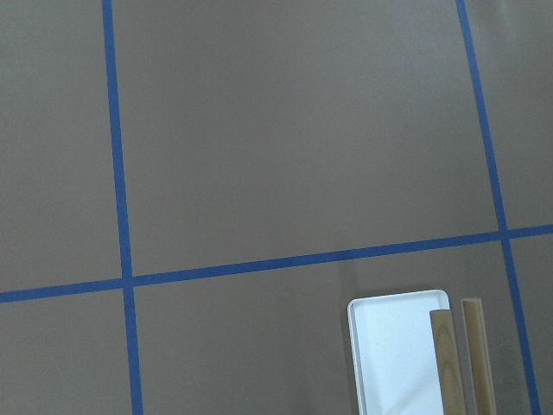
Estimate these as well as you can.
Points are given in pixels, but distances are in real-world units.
[request] How long would a straight line from point (517,72) to point (23,22) be? Use a full sentence.
[reply] The straight-line distance between point (517,72) and point (23,22) is 55.1 centimetres.
[request] How far apart are point (217,295) and point (162,300) in real space, point to point? Use a full sentence.
[reply] The estimated distance from point (162,300) to point (217,295) is 5.5 centimetres.
[request] Point (162,300) vs point (517,72): is the first one nearer the camera? (Y/N)
[reply] Y
[request] distance point (176,293) and point (425,141)
Tell me briefly.
[reply] Straight-line distance, point (176,293) to point (425,141): 31.2 centimetres.
